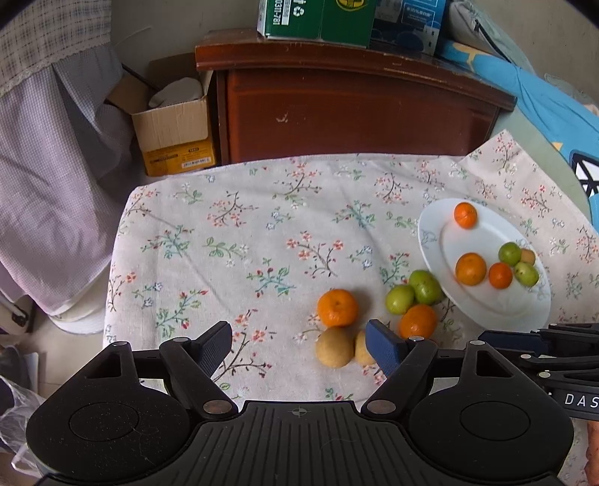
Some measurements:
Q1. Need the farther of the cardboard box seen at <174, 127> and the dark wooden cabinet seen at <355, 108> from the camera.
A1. cardboard box

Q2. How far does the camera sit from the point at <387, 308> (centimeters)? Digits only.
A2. 23.0

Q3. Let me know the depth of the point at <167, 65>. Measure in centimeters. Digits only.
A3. 49.7

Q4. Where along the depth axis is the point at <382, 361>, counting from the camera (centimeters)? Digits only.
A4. 11.8

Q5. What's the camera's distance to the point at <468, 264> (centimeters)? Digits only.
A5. 23.9

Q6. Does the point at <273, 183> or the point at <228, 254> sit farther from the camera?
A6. point at <273, 183>

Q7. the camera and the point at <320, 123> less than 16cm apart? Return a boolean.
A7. False

